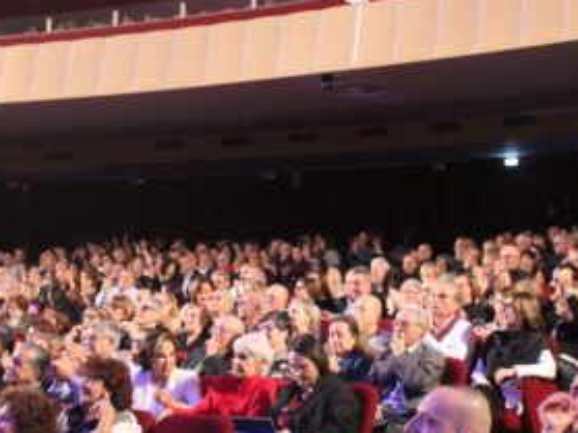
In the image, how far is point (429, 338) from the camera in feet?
13.2

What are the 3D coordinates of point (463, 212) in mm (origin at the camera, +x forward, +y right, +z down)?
(10343, 1727, -41)

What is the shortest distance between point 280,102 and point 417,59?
1972mm

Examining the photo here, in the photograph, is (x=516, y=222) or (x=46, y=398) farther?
(x=516, y=222)

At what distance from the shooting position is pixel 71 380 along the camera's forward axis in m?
4.05

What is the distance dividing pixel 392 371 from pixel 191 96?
5.21 m

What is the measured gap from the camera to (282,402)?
349cm

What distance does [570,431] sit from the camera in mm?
2457

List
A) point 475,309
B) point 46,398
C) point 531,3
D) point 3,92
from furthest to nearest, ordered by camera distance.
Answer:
point 3,92 → point 531,3 → point 475,309 → point 46,398

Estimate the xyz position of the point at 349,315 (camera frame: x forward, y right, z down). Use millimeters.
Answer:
(4008, 231, 383)

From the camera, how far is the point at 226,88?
26.5 ft

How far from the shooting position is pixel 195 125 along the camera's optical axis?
10.2 m

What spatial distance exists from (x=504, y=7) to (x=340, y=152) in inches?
148

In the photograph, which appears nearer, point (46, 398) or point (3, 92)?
point (46, 398)

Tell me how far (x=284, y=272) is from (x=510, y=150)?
11.5ft

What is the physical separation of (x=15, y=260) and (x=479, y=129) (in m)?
4.45

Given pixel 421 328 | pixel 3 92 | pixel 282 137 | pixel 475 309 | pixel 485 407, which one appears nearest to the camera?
pixel 485 407

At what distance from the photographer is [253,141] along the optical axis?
10801mm

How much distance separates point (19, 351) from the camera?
13.1 ft

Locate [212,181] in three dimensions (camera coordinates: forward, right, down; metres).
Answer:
(11.33, -0.84, -0.39)

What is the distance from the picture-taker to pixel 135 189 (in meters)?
11.6

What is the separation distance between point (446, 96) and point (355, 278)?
3.94m

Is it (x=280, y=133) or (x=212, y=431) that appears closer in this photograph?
(x=212, y=431)
